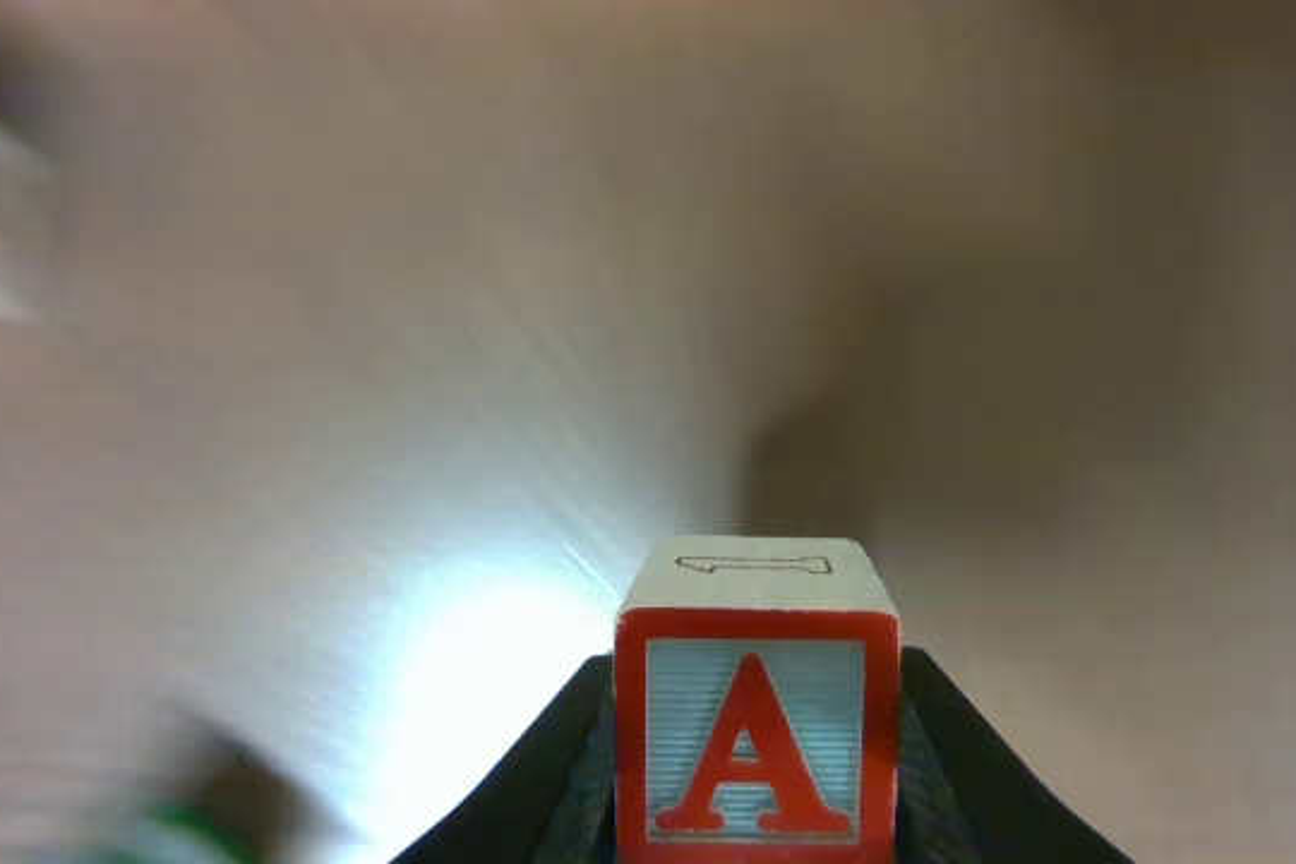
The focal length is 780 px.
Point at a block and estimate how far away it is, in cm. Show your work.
Pixel: (759, 625)
Opposite edges: (618, 700), (898, 700)
Span in pixels = 898 - 618 = 280 px
True span ≈ 2.8 cm
Depth = focal length * true span / span in pixels = 780 * 2.8 / 280 = 7.8 cm
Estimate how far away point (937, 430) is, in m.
0.13
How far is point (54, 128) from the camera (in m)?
0.14
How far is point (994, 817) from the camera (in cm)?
6.1
